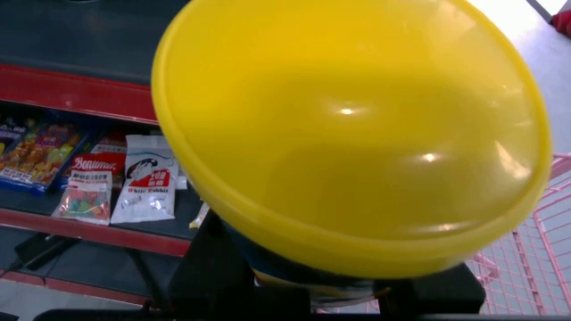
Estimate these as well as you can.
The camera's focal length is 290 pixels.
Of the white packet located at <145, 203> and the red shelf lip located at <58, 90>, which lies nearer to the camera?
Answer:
red shelf lip
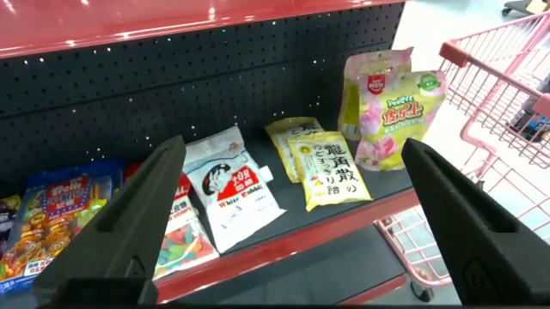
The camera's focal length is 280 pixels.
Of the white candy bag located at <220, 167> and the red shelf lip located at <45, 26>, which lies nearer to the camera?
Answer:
red shelf lip
